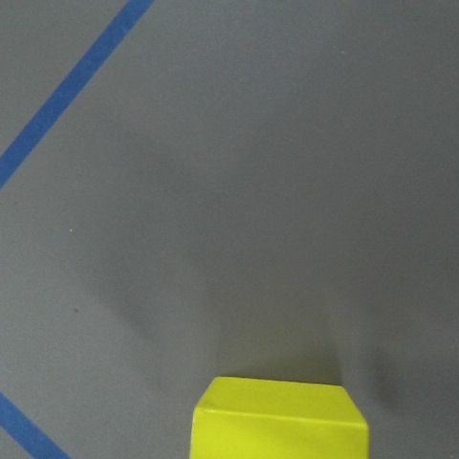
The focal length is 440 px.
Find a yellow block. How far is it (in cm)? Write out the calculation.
Pixel: (247, 418)
Opposite edges: (193, 417), (362, 417)
Size in the image = 362 − 193 = 169 px
Physical size ≈ 5.1 cm
Depth = focal length × physical size ÷ size in the image = 440 × 5.1 ÷ 169 = 13.3 cm
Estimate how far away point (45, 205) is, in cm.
19.7
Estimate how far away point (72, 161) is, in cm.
19.9
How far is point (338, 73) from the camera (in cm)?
19.3
